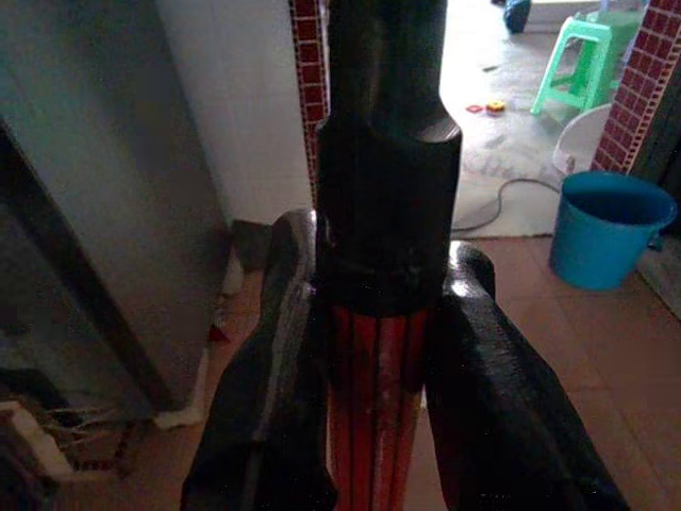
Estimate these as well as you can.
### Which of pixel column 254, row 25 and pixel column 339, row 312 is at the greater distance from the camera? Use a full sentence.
Of the pair pixel column 254, row 25 and pixel column 339, row 312, the one farther out is pixel column 254, row 25.

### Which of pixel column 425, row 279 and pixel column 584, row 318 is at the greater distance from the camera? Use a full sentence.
Of the pair pixel column 425, row 279 and pixel column 584, row 318, the one farther out is pixel column 584, row 318.

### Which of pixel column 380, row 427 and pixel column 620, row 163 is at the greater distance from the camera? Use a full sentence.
Of the pair pixel column 380, row 427 and pixel column 620, row 163, the one farther out is pixel column 620, row 163.

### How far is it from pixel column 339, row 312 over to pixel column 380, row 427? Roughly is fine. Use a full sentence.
The direct distance between pixel column 339, row 312 and pixel column 380, row 427 works out to 3 cm.

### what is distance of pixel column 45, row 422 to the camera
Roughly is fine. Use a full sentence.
The camera sees pixel column 45, row 422 at a depth of 78 cm.

